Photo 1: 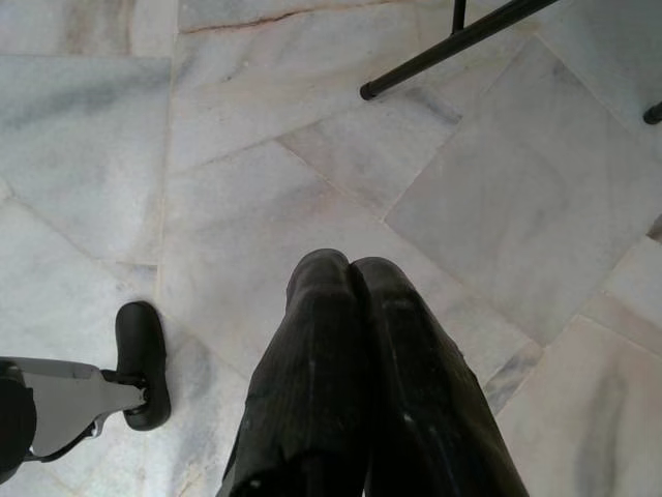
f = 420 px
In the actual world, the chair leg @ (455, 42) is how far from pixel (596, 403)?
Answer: 57.3 centimetres
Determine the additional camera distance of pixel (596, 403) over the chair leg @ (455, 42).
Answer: 16.0 centimetres
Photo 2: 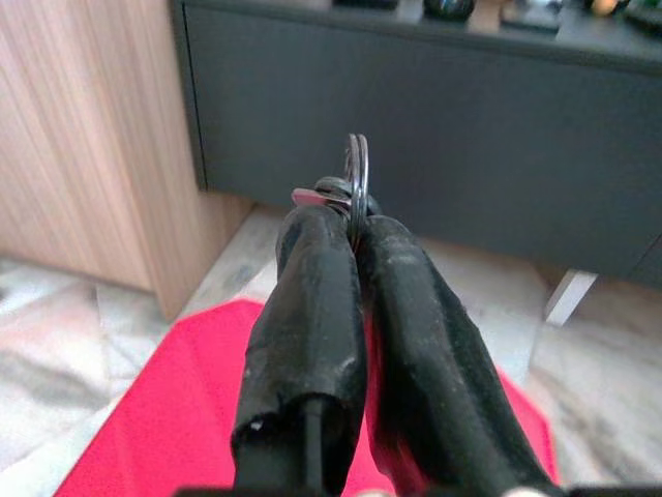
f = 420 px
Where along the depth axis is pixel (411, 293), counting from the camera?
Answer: 6.2 centimetres
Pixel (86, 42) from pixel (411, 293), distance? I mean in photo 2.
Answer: 58.8 centimetres
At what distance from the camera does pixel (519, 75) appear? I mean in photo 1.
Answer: 66.2 centimetres
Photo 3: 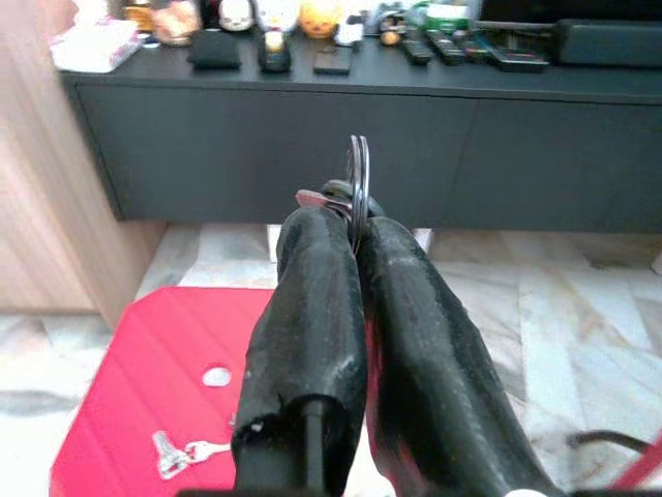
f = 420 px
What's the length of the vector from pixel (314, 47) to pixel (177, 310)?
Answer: 71.0 centimetres
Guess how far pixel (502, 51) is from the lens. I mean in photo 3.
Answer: 92.2 centimetres
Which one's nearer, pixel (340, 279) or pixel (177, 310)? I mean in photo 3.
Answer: pixel (340, 279)
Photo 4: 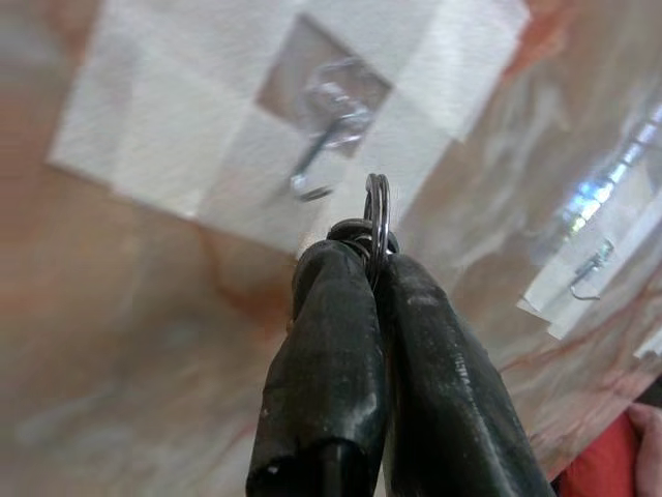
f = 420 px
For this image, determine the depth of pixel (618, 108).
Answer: 17.4 centimetres
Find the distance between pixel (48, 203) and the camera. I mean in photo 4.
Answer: 9.4 centimetres
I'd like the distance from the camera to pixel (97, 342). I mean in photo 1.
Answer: 66.1 centimetres
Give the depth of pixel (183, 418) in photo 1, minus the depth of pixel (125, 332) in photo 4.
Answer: 52.8 centimetres
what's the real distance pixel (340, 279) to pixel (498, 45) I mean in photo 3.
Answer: 108.4 centimetres
